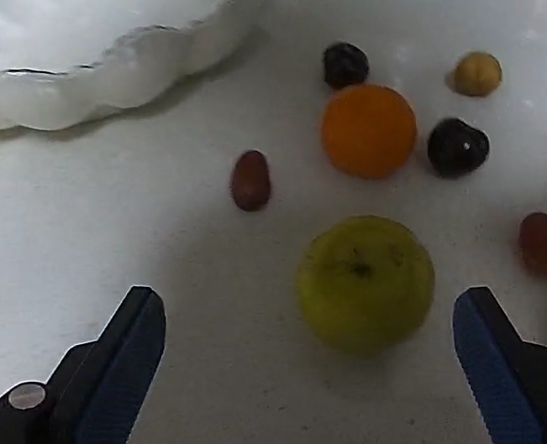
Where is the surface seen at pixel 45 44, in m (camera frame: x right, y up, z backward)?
(-0.172, 0.126, -0.341)

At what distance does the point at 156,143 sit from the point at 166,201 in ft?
0.146

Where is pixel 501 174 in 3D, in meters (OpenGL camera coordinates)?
(0.110, 0.022, -0.233)

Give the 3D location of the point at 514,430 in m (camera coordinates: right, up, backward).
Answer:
(0.039, -0.036, -0.075)

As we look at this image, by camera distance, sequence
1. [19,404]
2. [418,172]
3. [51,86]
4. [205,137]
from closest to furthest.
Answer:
[19,404]
[51,86]
[418,172]
[205,137]

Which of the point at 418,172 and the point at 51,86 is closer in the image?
the point at 51,86

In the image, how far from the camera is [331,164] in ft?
0.816

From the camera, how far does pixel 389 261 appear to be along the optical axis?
0.533 ft

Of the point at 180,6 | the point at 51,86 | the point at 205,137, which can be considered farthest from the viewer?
the point at 180,6

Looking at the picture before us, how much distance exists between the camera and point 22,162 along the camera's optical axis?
272 mm

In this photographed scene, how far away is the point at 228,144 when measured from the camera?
10.42 inches

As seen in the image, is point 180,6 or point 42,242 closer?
point 42,242

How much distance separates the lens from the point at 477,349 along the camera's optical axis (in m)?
0.095

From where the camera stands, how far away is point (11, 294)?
0.706 feet

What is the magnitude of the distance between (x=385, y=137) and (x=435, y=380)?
0.107m

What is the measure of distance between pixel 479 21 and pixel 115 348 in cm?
33.4

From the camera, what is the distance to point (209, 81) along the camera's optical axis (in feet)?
0.989

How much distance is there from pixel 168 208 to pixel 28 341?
0.296 ft

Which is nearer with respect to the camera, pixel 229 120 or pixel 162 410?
pixel 162 410

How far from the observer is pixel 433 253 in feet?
0.689

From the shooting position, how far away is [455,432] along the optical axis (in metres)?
0.162

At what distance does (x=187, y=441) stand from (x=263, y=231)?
0.318ft

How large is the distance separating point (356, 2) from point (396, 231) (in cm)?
24.6
